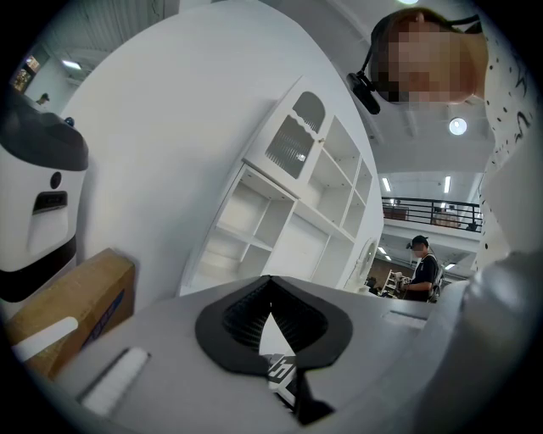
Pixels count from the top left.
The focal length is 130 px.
> Given the spot at column 374, row 236 and the spot at column 308, row 236, return the one closer to the camera.
spot at column 308, row 236
> Given the spot at column 377, row 158 and the spot at column 365, row 180, return the one closer to the camera.
spot at column 365, row 180
> Given the spot at column 361, row 155 and the spot at column 305, row 137, return the one closer to the camera.
spot at column 305, row 137
> Is the spot at column 349, row 145 out past 400 mm from the camera? Return a boolean.
True
